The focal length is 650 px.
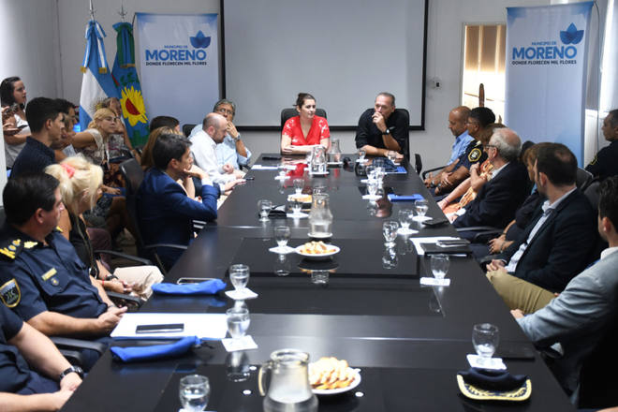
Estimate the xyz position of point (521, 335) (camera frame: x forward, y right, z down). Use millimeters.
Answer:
(1945, 631, 386)

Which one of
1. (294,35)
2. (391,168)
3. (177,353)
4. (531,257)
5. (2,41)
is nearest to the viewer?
(177,353)

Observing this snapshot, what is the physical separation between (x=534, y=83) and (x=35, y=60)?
542 centimetres

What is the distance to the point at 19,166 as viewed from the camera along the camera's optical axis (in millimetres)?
3910

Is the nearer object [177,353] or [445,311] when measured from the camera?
[177,353]

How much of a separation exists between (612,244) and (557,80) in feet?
15.7

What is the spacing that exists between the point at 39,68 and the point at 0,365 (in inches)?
246

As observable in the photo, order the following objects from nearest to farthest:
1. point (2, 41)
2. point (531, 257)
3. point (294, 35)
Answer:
1. point (531, 257)
2. point (2, 41)
3. point (294, 35)

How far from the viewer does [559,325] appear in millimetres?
2158

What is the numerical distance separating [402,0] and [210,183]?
15.3 ft

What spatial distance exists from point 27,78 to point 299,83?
3071 mm

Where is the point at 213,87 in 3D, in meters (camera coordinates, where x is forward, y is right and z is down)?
(7.52, -1.09, -1.36)

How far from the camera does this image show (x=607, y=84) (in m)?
6.73

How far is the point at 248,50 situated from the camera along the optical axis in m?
7.88

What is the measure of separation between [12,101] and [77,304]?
12.8 feet

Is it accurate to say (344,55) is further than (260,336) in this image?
Yes

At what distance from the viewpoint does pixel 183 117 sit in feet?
24.8

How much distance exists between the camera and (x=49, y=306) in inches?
95.6

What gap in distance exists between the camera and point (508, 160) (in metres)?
4.12

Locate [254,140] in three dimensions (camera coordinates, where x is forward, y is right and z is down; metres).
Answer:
(8.10, -0.68, -0.81)

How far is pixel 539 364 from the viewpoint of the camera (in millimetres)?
1741

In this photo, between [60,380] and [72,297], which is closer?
[60,380]

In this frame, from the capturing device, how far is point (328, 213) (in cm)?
302
